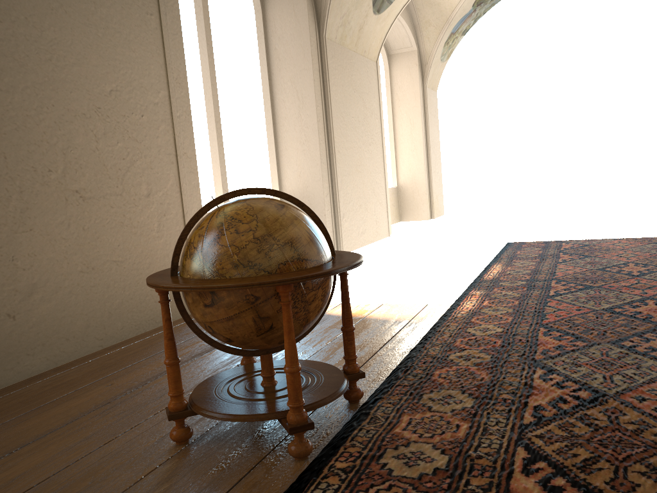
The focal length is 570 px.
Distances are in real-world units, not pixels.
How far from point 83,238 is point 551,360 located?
428 cm

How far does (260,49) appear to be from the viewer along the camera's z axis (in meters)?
10.8

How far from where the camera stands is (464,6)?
54.2 ft

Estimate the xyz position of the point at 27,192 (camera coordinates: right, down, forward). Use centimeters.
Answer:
(-260, -57, 491)

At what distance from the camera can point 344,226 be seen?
11486 millimetres

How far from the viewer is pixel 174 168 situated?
22.0 ft

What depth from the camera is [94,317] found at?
556 cm

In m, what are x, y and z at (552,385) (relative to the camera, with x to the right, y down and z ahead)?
(1.43, 0.82, 3.64)

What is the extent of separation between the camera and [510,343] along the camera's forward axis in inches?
181

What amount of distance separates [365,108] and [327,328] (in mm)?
8203

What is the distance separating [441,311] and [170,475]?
3683mm

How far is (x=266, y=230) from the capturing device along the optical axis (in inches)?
120

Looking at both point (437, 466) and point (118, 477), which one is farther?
point (118, 477)

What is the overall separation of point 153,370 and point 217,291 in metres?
2.14

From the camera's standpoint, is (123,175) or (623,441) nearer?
(623,441)

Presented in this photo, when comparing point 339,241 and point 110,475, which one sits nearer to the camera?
point 110,475

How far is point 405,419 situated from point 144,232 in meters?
3.99

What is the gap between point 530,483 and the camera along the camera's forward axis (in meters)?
2.54

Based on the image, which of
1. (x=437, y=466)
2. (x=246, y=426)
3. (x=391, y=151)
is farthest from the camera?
(x=391, y=151)

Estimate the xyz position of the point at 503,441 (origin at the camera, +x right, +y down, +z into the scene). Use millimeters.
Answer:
(912, 952, 2955)

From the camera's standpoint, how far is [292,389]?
2.94 m

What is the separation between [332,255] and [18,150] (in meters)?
3.12

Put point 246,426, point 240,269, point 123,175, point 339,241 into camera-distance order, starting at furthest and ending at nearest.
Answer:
point 339,241 → point 123,175 → point 246,426 → point 240,269
